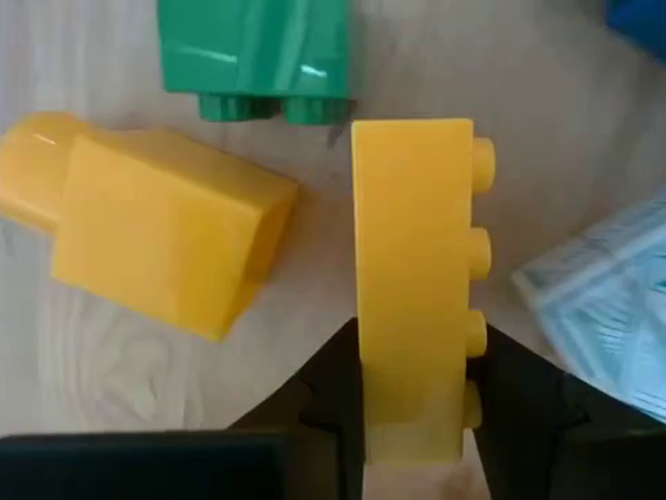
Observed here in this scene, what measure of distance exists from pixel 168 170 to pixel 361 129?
40 mm

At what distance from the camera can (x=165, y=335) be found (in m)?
0.142

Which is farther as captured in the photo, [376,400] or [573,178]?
[573,178]

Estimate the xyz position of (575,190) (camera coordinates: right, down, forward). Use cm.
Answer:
(6.2, -1.5, 11.1)

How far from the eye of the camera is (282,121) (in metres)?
0.116

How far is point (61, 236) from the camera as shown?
98mm

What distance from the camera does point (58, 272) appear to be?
0.101m

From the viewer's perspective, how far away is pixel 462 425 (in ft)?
0.268

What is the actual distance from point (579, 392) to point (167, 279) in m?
0.081

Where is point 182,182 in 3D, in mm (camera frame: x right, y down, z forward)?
(-29, -13, 90)

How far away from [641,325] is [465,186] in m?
0.061

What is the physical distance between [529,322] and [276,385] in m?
0.079

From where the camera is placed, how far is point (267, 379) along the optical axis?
142 millimetres

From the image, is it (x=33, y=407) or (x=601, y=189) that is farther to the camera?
(x=33, y=407)

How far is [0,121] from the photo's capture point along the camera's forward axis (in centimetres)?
12.7

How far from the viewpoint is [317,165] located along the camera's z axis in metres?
0.119

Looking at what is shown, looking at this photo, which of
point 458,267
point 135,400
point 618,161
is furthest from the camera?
point 135,400

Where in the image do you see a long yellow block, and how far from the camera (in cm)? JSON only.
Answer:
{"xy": [410, 270], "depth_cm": 7.9}

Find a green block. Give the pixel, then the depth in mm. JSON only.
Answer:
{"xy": [254, 57], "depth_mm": 86}
